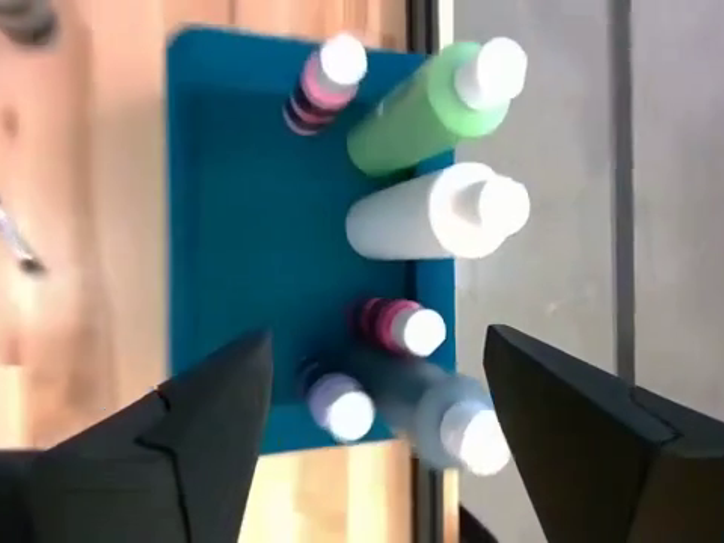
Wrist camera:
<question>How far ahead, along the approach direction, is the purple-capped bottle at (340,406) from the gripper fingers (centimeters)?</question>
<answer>13.3 centimeters.</answer>
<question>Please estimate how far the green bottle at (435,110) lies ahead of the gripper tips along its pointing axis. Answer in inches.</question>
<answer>That'd be 6.7 inches.</answer>
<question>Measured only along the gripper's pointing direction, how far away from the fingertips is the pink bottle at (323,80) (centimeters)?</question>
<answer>Close to 20.0 centimeters.</answer>
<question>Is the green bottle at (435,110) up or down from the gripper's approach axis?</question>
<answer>It's up in the gripper's frame.</answer>
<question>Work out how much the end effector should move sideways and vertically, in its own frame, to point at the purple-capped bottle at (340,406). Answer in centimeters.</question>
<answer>It's 1.3 centimeters left and 11.2 centimeters down.</answer>
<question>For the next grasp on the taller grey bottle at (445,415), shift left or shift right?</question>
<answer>Right.</answer>
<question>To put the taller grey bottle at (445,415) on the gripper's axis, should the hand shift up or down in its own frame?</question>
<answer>The gripper should go down.</answer>
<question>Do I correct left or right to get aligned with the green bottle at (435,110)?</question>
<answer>I'd say right.</answer>
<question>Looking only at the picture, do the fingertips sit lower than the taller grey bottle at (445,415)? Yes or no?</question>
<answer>No.</answer>
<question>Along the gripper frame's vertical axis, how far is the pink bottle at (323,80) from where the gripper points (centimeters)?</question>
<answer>Move the gripper 5.7 centimeters up.</answer>
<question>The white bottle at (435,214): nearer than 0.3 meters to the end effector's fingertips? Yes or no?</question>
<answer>Yes</answer>
